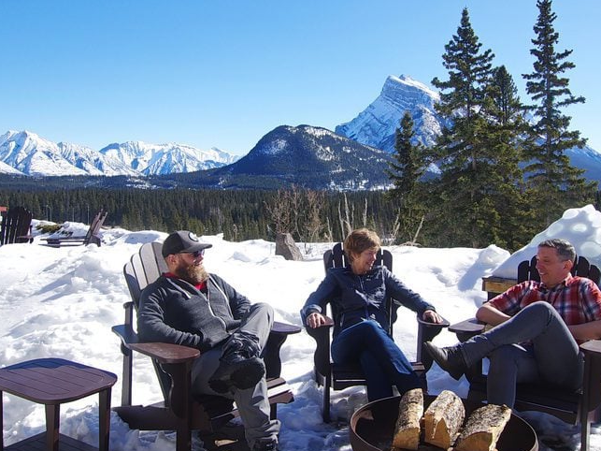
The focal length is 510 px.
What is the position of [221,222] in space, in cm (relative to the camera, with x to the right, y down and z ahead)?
(-1136, -50, 7390)

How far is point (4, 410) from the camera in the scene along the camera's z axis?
3.10 meters

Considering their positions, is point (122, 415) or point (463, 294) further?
point (463, 294)

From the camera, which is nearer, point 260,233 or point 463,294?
point 463,294

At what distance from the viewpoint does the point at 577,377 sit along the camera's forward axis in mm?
2559

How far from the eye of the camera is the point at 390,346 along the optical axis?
8.98ft

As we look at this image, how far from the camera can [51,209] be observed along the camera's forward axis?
7855 centimetres

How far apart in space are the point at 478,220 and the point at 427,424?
14.4m

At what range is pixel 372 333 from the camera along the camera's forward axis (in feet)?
9.16

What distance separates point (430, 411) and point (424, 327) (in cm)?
107

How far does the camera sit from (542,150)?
1890cm

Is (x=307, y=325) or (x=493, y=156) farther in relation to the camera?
(x=493, y=156)

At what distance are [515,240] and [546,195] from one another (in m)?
3.37

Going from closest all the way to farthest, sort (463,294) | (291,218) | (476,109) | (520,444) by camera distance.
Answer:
1. (520,444)
2. (463,294)
3. (291,218)
4. (476,109)

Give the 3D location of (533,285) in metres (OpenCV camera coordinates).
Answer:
(1.43, 0.37, 3.11)

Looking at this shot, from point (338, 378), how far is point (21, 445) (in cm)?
160

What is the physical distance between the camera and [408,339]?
14.6 feet

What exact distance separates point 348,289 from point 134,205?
78.5m

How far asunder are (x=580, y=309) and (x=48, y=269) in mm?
5166

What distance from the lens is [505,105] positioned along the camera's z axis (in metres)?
22.7

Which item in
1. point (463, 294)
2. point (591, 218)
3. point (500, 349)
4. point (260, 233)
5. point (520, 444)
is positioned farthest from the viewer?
point (260, 233)

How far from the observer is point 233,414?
8.41 ft

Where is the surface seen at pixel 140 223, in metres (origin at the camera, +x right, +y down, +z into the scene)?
(-22.84, -0.36, 73.16)
